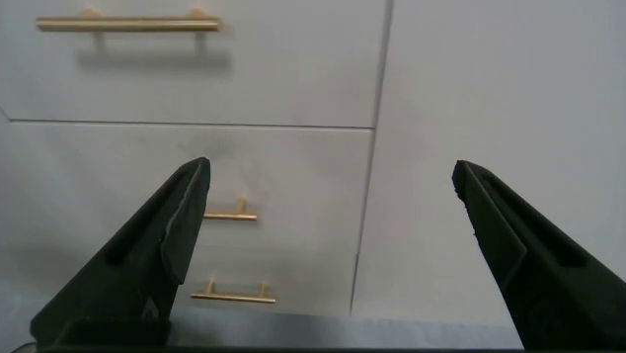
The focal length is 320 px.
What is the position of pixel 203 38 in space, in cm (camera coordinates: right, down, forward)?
(-9.9, -12.6, 29.2)

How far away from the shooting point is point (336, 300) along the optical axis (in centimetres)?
64.6

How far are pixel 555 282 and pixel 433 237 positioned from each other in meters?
0.456

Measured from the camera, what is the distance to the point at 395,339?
68.0 cm

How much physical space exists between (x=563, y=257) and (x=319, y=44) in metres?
0.263

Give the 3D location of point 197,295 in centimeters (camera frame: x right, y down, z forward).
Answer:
(-21.3, 21.9, 59.4)

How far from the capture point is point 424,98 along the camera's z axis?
33.0 cm

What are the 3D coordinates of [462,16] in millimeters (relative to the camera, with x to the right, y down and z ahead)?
(127, -136, 274)

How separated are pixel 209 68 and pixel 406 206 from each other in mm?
305

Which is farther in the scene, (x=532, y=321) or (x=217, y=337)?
(x=217, y=337)

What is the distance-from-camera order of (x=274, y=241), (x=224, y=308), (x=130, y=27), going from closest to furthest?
(x=130, y=27)
(x=274, y=241)
(x=224, y=308)

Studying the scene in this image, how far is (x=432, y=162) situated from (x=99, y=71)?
1.231ft

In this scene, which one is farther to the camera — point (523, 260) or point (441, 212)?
point (441, 212)

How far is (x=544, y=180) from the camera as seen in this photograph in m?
0.413

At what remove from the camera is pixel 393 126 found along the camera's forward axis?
14.01 inches

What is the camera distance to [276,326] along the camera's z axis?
0.706 m

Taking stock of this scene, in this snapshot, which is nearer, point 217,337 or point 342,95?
point 342,95

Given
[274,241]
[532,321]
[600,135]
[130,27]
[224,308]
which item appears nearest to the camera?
[532,321]

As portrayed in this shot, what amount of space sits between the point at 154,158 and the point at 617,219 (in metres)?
0.646

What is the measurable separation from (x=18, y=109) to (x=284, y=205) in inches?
12.65

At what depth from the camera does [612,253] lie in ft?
1.747

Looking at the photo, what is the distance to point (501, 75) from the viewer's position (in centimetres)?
31.1

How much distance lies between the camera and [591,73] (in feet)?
1.008
